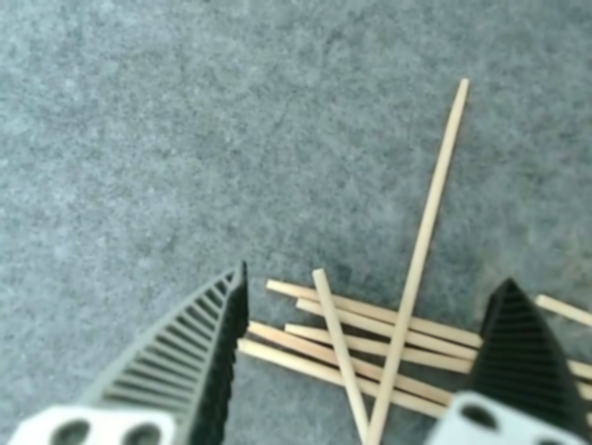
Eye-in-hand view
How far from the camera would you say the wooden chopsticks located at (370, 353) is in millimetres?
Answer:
170
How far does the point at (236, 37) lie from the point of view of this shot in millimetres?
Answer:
179
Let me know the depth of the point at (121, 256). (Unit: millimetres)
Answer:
172
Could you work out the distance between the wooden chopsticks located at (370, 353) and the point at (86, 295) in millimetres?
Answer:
117
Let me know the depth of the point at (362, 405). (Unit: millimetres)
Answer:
164
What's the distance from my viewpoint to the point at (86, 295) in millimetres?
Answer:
170
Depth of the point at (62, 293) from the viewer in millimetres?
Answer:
170
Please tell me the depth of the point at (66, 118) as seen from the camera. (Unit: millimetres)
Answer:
173
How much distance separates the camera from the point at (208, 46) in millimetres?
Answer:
178
